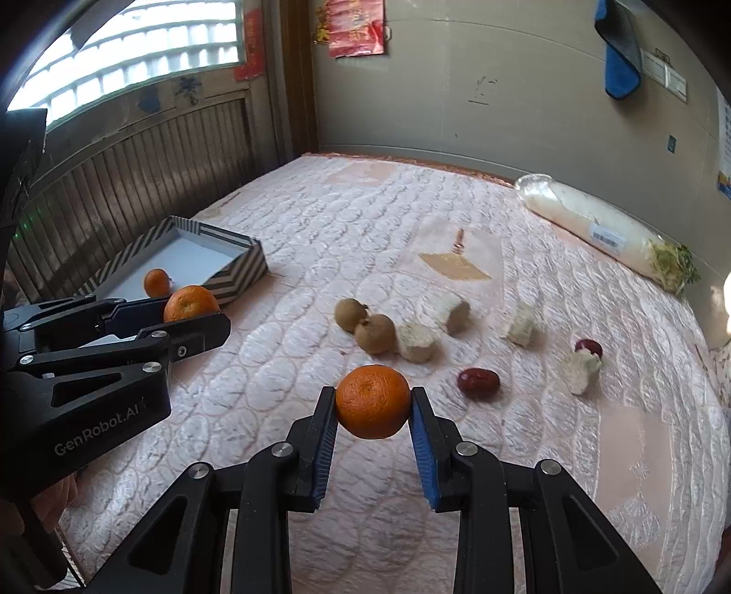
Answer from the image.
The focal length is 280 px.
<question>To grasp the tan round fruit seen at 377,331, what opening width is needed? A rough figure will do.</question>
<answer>Best guess: 1 inch.</answer>
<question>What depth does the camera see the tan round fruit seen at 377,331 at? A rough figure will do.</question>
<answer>7 inches, roughly.</answer>
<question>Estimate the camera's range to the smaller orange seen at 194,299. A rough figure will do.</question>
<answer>Close to 5 inches.</answer>
